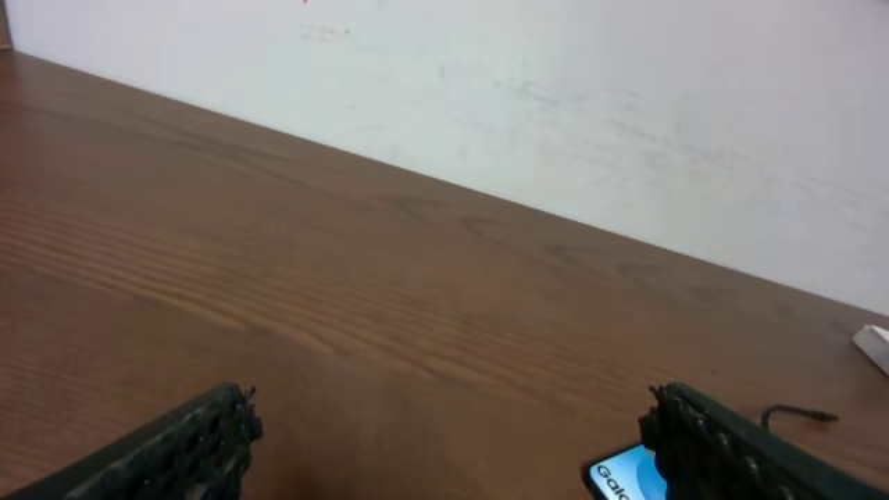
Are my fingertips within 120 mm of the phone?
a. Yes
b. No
b. No
